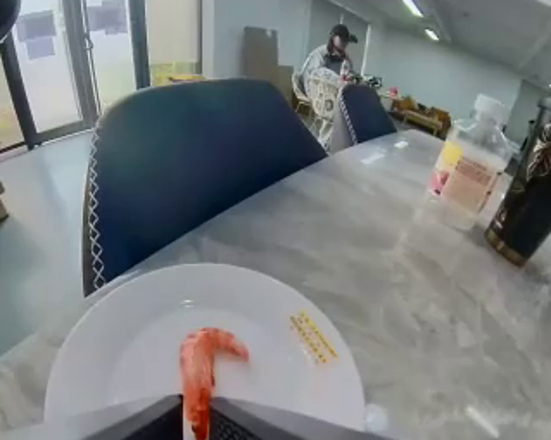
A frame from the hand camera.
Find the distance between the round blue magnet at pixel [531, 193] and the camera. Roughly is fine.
not in this picture
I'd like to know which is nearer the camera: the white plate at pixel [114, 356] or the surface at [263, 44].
the white plate at pixel [114, 356]
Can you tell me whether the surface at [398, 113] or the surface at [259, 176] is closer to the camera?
the surface at [259, 176]
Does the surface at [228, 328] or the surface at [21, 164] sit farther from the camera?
the surface at [21, 164]
